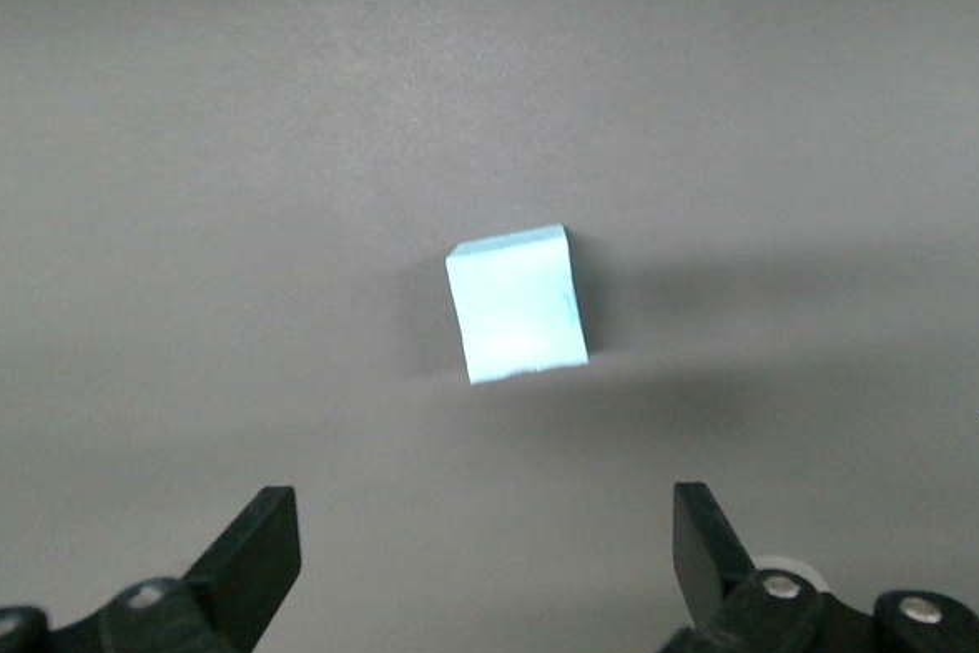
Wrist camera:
how far do I still have to push forward to be even with the sky-blue cube at (511, 279)
Give it in cm. Round it. Answer in JSON.
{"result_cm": 15}

